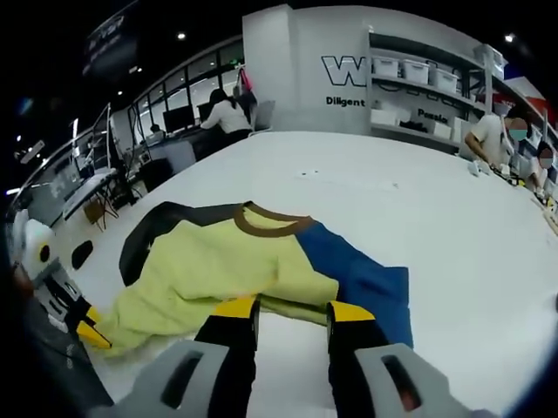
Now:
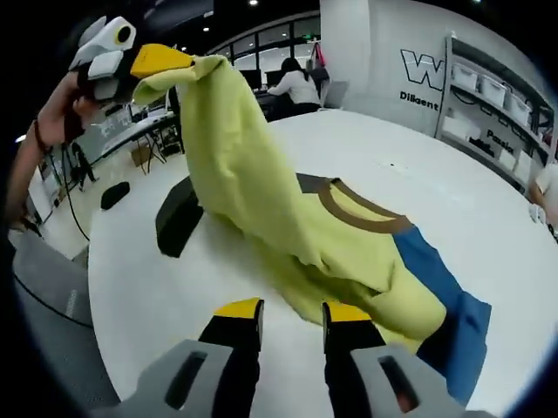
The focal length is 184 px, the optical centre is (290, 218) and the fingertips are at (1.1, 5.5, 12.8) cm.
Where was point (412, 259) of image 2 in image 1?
[314, 249]
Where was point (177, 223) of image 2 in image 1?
[136, 262]
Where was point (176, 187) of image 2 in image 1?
[129, 237]
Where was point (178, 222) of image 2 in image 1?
[136, 263]
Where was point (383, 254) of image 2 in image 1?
[286, 253]
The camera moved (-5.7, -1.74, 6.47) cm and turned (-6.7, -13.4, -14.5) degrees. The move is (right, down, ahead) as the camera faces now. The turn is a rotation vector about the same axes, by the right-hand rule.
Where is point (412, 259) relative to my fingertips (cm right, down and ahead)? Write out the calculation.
Same point in image 1: (314, 249)
Lens distortion: too large to triangulate
Depth by eye: about 17.1 cm
Right of the camera: about 13.9 cm
Down from the camera: about 4.6 cm
Offset = (right, down, depth) - fingertips = (13.9, 4.6, 17.1) - (1.1, 5.5, 12.8) = (12.8, -0.9, 4.3) cm
Would closing now pinch that exact spot? no
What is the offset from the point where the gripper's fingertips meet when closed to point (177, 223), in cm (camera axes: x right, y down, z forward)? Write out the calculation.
Same point in image 1: (136, 262)
Lens distortion: too large to triangulate
Depth by eye: about 21.8 cm
Right of the camera: about -15.4 cm
Down from the camera: about 0.7 cm
Offset = (right, down, depth) - fingertips = (-15.4, 0.7, 21.8) - (1.1, 5.5, 12.8) = (-16.5, -4.8, 9.0) cm
Would closing now pinch that exact spot? no
